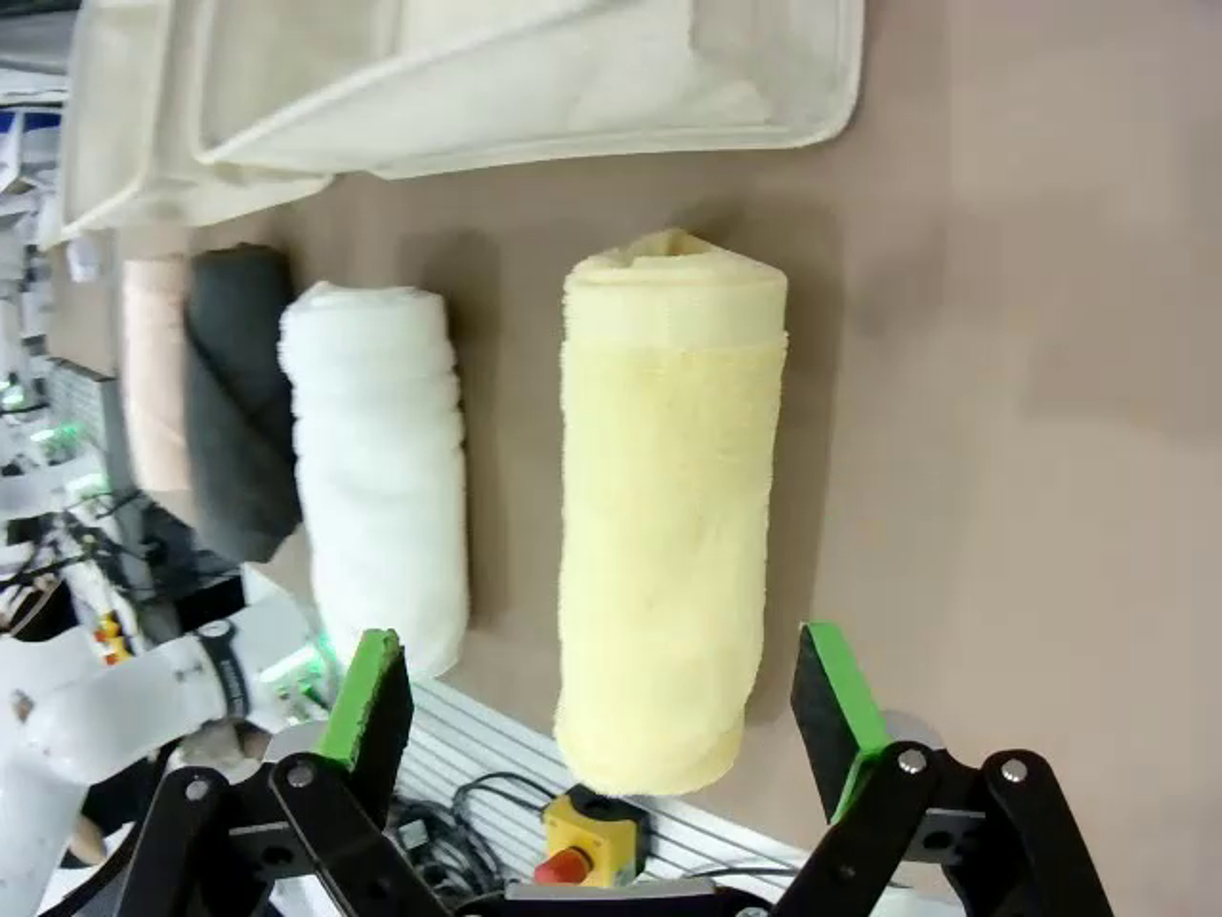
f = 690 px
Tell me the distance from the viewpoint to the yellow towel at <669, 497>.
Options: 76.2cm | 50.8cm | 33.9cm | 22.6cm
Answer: 22.6cm
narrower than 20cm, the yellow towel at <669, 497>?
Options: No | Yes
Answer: Yes
